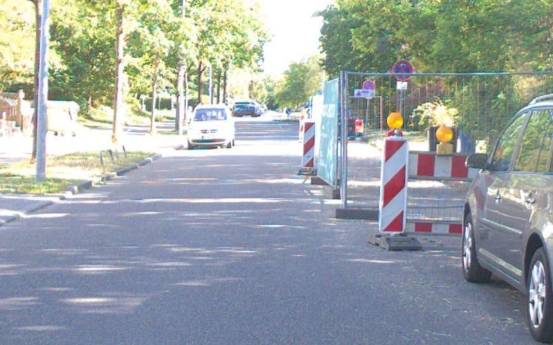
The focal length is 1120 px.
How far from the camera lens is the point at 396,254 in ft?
39.5

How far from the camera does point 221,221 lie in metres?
15.3

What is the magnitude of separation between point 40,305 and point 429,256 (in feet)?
14.4

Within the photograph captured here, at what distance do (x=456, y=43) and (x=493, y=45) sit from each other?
291 centimetres

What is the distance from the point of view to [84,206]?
1831 cm

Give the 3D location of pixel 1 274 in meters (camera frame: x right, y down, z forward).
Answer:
(-2.57, 0.91, 10.83)

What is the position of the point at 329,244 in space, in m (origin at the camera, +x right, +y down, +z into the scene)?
(0.61, 0.78, 12.76)

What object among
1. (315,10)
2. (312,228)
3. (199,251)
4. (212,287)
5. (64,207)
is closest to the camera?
(212,287)

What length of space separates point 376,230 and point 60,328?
6963 mm

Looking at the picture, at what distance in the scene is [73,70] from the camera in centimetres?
7198

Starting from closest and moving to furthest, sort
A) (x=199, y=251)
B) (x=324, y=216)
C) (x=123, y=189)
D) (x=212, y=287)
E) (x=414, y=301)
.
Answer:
(x=414, y=301) < (x=212, y=287) < (x=199, y=251) < (x=324, y=216) < (x=123, y=189)

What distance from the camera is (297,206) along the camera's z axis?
1752 cm

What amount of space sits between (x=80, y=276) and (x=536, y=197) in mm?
4603

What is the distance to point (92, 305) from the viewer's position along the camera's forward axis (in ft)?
29.3

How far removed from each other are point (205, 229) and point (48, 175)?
369 inches

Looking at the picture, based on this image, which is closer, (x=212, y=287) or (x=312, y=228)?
(x=212, y=287)

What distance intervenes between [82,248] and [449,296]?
192 inches

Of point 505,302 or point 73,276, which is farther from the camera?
point 73,276

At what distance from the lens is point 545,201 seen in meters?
7.75

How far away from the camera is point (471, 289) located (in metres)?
9.69

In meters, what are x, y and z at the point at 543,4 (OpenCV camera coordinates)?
(4.73, -2.84, 19.42)

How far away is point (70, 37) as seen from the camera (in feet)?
243

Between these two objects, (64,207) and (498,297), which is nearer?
(498,297)
